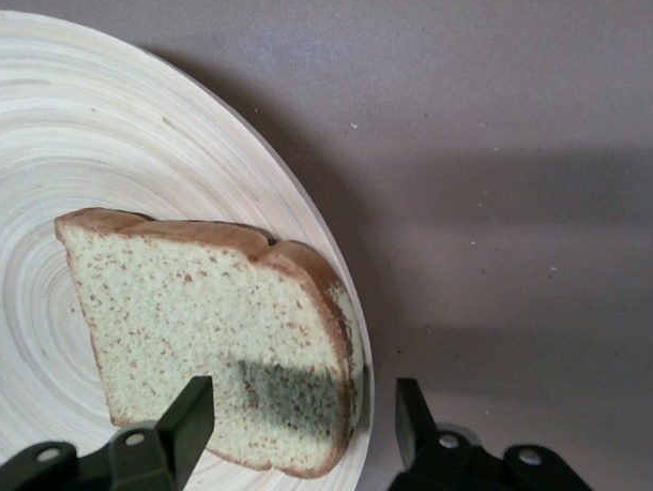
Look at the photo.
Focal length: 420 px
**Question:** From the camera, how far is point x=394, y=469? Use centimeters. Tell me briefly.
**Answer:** 22.1 centimeters from the camera.

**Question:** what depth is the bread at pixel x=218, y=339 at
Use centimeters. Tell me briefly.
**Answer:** Roughly 16.5 centimeters from the viewpoint.

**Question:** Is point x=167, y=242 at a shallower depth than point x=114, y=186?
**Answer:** Yes.

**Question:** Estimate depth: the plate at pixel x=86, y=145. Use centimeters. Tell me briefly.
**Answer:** 18.3 centimeters from the camera.

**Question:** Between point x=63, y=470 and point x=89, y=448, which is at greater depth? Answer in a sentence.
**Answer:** Point x=89, y=448 is farther.

